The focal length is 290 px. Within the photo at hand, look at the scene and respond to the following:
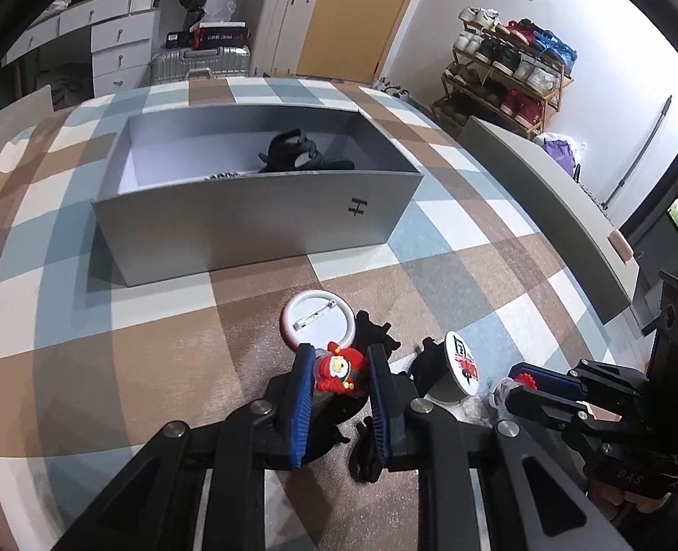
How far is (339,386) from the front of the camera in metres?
0.107

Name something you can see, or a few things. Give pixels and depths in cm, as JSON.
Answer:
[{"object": "small red figure charm", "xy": [339, 372], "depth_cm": 10.7}, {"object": "open silver box", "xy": [257, 226], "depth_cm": 14.5}]

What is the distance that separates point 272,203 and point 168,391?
0.106 meters

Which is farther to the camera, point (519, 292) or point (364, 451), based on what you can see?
point (519, 292)

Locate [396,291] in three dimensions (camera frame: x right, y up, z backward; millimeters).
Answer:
(38, -10, -188)

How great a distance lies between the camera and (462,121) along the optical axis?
1.321m

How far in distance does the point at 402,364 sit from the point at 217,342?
102mm

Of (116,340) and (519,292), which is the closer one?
(116,340)

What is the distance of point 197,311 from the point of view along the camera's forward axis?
0.141m

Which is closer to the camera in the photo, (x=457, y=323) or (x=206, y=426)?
(x=206, y=426)

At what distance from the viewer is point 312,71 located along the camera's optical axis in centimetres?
180.5

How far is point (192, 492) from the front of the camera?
51 mm

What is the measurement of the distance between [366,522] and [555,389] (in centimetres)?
13.8

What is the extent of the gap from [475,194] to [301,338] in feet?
0.957

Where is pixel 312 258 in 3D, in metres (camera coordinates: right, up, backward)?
(-0.017, 0.011, -0.185)

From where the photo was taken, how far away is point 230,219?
0.435 feet

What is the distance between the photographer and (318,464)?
11.2 centimetres

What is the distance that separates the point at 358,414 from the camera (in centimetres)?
13.1
